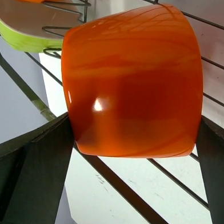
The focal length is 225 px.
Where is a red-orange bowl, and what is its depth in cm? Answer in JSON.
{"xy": [132, 79], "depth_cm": 11.4}
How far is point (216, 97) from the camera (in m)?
0.218
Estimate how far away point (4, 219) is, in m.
0.076
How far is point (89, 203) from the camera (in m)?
0.528
